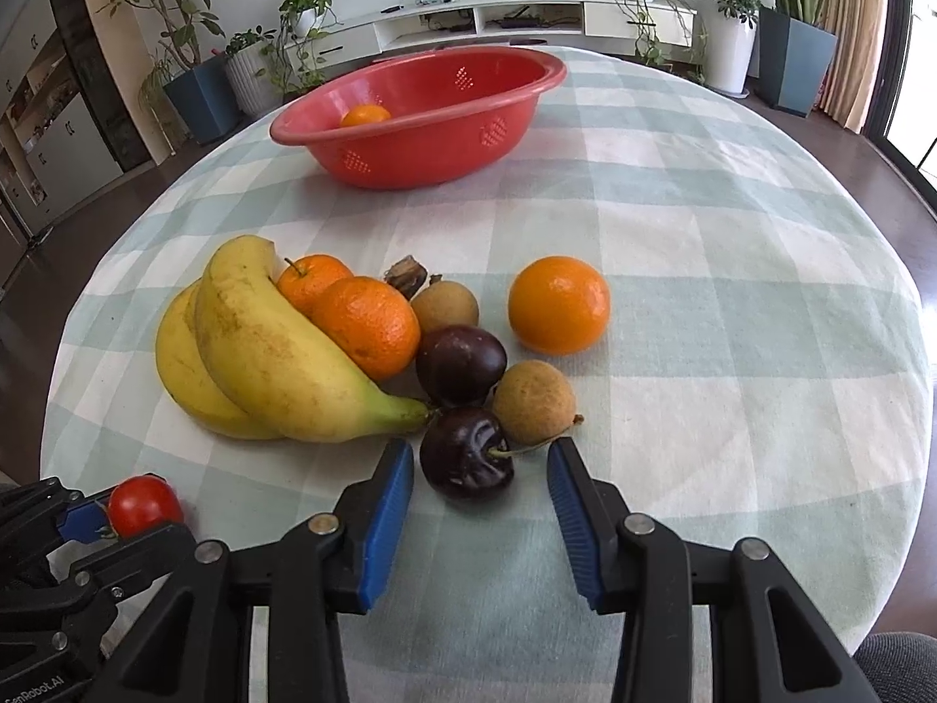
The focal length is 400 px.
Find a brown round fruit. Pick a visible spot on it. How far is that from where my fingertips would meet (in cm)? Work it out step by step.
Where the fingertips would meet: at (481, 458), depth ≈ 12.9 cm
Brown round fruit: at (533, 402), depth ≈ 11.8 cm
Ahead = object depth - fingertip depth = 11.8 - 12.9 = -1.1 cm
Right of the fingertips ≈ 1.5 cm
Down from the fingertips ≈ -2.0 cm
Distance = √(ahead² + right² + down²) = √((-1.1)² + 1.5² + (-2.0)²) = 2.7 cm
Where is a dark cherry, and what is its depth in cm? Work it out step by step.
Location: (460, 467)
Edge pixels: (450, 410), (477, 500)
Span in pixels = √((477 - 450)² + (500 - 410)²) = 94 px
Physical span ≈ 2.8 cm
Distance = focal length · physical span / span in pixels = 400 · 2.8 / 94 = 11.9 cm
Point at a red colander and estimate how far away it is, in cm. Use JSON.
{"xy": [460, 107], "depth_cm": 16.0}
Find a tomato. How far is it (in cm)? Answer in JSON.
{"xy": [154, 497], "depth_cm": 10.3}
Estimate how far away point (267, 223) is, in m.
0.238
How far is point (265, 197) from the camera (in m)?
0.262
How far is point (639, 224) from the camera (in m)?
0.188
